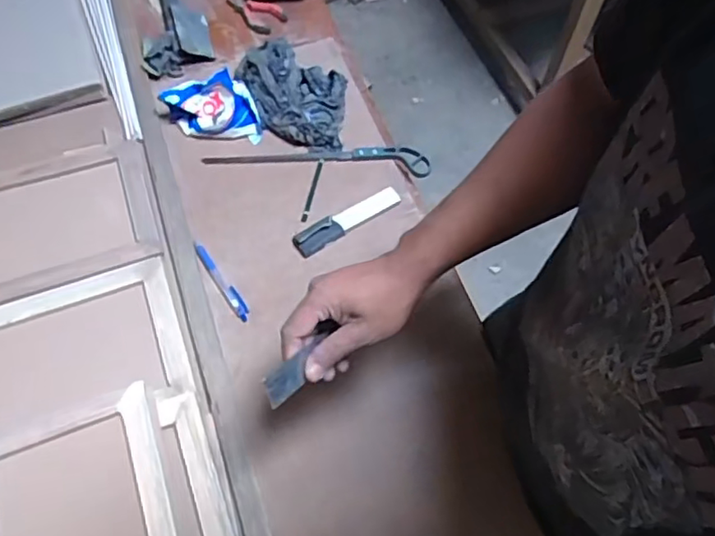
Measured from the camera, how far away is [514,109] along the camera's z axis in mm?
2063

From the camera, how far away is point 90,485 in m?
0.629

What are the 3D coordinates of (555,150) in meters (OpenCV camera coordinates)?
(0.166, -0.098, 0.504)

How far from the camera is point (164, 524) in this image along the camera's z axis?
60.9cm

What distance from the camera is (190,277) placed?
0.791 meters

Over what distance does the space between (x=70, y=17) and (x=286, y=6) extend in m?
0.424

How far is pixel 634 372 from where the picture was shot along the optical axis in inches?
11.93

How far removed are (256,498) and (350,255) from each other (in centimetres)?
33.1

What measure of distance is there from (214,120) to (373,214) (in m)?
0.279

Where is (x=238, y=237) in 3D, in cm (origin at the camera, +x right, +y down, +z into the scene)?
(-16.4, -4.2, 83.5)

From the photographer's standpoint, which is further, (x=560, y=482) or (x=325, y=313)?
(x=325, y=313)

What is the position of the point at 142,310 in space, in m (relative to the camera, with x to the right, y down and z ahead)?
(-0.273, 0.054, 0.766)

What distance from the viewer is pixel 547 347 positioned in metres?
0.428

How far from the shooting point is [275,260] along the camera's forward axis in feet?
2.669

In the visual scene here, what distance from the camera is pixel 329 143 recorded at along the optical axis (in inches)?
35.61

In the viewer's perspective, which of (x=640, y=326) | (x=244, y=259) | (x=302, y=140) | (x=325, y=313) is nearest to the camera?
(x=640, y=326)

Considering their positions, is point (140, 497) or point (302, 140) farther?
point (302, 140)

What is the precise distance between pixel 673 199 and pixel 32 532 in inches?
25.46

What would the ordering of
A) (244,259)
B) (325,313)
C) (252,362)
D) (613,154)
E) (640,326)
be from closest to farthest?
(640,326) → (613,154) → (325,313) → (252,362) → (244,259)

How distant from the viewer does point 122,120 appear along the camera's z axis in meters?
0.902

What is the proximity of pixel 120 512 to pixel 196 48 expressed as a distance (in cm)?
71.1

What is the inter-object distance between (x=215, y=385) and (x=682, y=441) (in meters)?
0.550

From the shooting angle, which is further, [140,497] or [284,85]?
[284,85]
